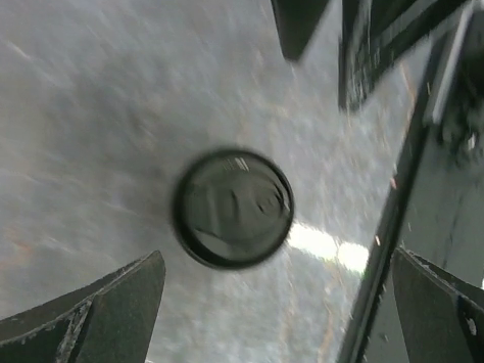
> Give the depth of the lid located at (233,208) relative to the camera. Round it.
Around 0.27 m.
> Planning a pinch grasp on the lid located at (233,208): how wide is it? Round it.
About 0.08 m.
